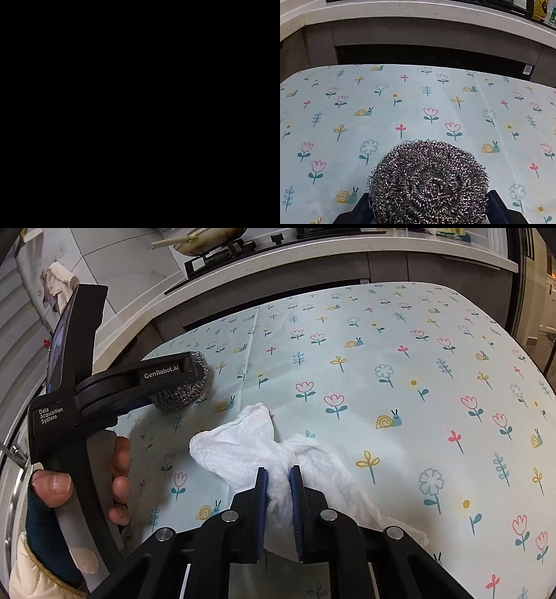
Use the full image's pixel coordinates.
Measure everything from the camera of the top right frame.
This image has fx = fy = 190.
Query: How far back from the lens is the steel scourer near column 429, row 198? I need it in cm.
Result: 9.2 cm
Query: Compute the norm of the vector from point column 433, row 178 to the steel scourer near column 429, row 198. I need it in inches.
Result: 0.5 in
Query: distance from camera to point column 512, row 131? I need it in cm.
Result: 18.7 cm
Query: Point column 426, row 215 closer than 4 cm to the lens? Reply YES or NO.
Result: NO
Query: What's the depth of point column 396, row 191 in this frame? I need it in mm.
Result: 96 mm
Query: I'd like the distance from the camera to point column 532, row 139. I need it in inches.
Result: 7.1 in
